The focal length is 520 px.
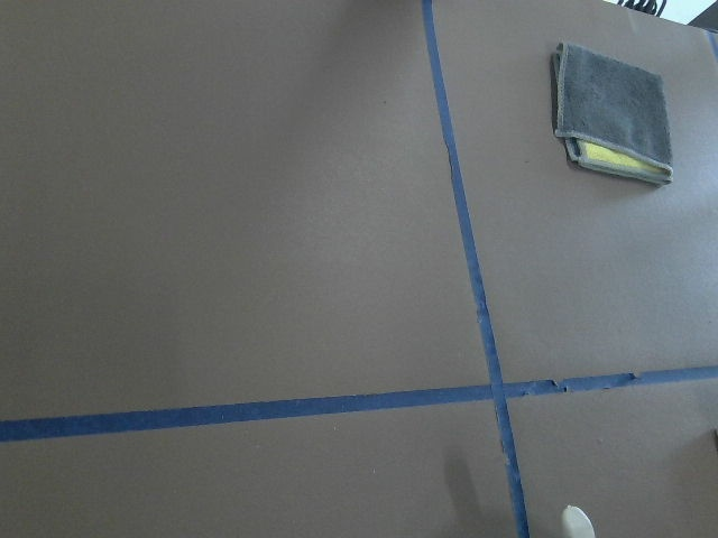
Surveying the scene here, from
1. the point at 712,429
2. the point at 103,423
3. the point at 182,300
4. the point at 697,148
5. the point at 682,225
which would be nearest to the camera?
the point at 103,423

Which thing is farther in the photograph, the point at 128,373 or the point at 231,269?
the point at 231,269

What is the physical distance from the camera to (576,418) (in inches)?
14.74

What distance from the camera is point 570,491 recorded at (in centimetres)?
35.4

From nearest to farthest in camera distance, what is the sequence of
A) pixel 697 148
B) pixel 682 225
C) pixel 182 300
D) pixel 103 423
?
pixel 103 423
pixel 182 300
pixel 682 225
pixel 697 148

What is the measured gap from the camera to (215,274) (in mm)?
313

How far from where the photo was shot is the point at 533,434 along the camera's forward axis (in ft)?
1.173

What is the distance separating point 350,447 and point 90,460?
139mm

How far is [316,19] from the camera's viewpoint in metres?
0.406

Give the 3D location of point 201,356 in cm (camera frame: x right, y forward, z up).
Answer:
(-8.9, 29.5, -4.8)

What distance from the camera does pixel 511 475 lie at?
0.341 meters

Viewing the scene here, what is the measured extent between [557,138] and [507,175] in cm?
7.7

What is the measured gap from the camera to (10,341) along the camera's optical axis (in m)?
0.264

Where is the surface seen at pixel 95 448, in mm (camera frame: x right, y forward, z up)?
(-133, 263, -89)

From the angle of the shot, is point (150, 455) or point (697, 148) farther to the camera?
point (697, 148)

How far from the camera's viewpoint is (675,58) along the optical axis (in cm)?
57.7

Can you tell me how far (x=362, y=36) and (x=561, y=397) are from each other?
1.039 ft

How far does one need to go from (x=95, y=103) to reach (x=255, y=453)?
0.759ft

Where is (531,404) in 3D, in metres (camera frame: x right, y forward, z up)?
(0.120, 0.365, -0.092)

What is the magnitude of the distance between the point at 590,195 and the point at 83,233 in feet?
1.295

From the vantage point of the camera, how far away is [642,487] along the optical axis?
37.6 cm

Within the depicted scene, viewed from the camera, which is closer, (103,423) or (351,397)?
(103,423)

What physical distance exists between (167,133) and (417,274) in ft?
0.619
